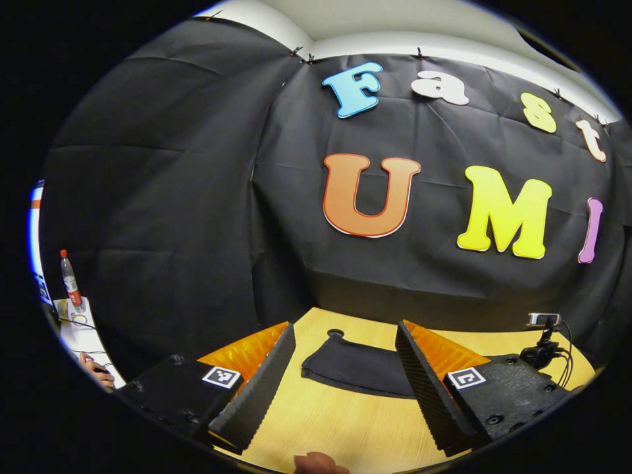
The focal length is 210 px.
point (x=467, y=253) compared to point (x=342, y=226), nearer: point (x=467, y=253)
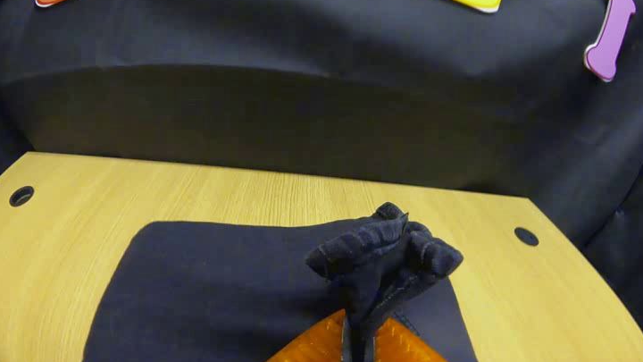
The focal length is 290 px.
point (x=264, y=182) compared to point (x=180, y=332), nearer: point (x=180, y=332)
